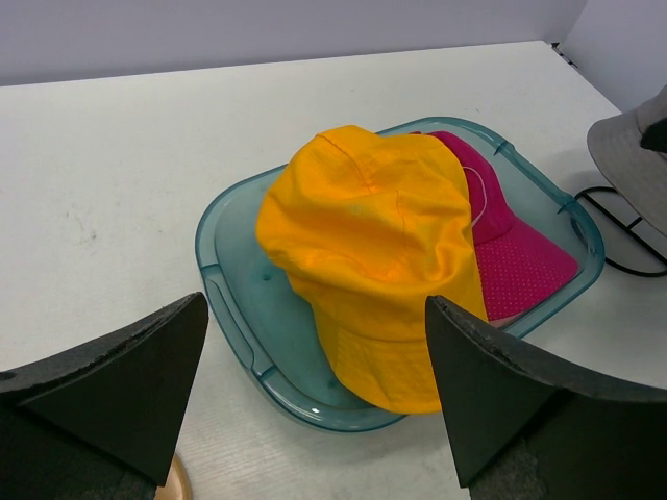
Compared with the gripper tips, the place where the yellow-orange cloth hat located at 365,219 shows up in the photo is higher.
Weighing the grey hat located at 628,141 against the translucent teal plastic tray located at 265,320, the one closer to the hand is the translucent teal plastic tray.
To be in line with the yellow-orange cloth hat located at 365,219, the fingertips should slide 2.7 centimeters right.
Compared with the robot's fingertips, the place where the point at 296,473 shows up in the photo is lower.
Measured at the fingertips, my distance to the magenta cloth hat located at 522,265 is 27.1 centimeters.
